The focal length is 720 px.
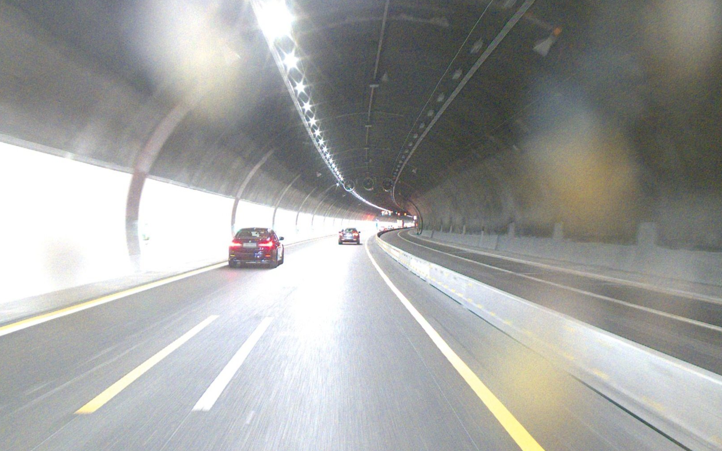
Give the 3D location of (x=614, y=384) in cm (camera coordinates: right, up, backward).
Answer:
(230, -137, -654)

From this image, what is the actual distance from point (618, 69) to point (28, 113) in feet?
50.7

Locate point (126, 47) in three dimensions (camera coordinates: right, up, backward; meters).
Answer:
(-5.39, 3.88, -16.39)

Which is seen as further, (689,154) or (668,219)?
(668,219)

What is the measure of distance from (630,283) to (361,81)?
1804cm

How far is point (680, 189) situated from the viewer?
21294 mm

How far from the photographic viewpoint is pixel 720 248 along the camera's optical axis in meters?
19.0

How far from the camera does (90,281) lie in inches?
740

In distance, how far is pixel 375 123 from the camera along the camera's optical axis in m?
48.3

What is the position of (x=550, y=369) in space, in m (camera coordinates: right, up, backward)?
(2.09, -1.51, -7.97)

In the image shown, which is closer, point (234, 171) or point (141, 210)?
point (141, 210)

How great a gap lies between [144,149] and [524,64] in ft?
43.1

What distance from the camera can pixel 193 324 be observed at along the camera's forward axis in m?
11.5

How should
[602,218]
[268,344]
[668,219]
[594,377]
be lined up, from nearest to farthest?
[594,377], [268,344], [668,219], [602,218]

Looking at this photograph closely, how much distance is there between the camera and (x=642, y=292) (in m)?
17.4

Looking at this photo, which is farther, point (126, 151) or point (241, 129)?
point (241, 129)

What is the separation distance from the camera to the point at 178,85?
2117cm

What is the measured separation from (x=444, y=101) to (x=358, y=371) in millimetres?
29564

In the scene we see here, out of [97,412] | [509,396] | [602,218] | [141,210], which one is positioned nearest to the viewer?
[97,412]

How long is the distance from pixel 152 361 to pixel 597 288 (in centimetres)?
1324

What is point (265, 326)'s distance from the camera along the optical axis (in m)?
11.3

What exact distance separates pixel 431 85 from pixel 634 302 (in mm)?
20372

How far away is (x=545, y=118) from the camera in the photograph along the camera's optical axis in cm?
2861
